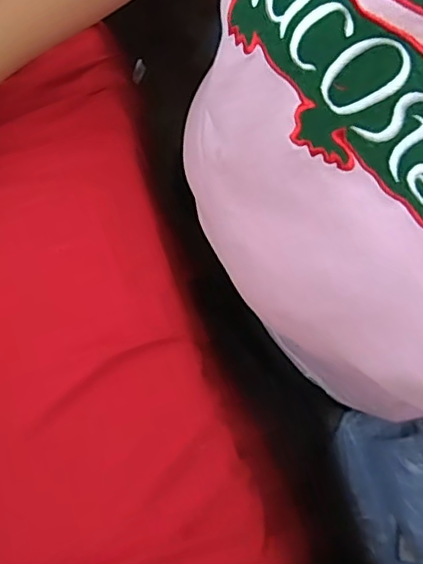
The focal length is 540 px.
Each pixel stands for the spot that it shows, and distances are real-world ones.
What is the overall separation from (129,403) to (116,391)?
15mm

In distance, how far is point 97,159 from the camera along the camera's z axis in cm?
50.0

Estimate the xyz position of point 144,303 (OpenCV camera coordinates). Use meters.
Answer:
(-0.062, 0.015, 0.493)

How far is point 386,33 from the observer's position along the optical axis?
19.9cm

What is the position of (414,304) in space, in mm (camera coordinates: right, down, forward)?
(79, 5, 251)

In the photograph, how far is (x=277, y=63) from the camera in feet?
0.772

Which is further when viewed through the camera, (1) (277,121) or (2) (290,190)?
(2) (290,190)

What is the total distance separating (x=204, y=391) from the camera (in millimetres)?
512

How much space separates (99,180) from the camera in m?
0.501

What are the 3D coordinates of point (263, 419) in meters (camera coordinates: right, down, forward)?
(0.065, 0.193, 0.920)

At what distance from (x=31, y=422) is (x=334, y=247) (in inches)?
12.27

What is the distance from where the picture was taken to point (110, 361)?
48.2cm

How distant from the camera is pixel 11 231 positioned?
481mm

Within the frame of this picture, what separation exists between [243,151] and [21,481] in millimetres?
329

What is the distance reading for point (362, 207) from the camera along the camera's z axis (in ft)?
0.833

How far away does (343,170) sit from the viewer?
252 millimetres

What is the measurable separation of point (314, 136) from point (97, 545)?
1.217 feet

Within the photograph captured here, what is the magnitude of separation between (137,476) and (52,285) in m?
0.170

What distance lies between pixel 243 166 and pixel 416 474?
0.690 m
